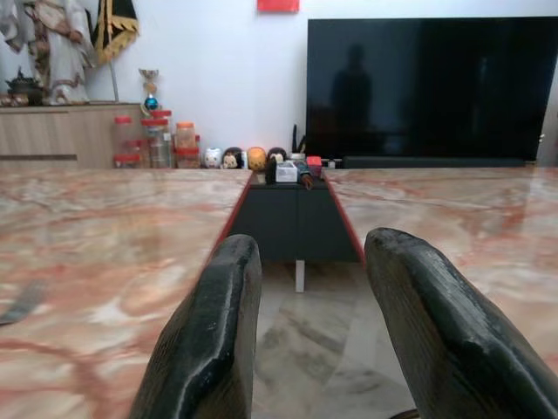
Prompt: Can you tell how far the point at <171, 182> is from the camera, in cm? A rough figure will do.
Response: 84 cm

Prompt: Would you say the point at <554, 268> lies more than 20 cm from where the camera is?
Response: Yes

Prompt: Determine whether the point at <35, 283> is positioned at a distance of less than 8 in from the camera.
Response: No

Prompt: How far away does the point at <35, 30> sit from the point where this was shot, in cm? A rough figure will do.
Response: 144 cm

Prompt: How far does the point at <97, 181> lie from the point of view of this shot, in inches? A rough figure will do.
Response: 34 in

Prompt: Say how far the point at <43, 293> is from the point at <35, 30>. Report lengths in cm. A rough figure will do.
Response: 155 cm

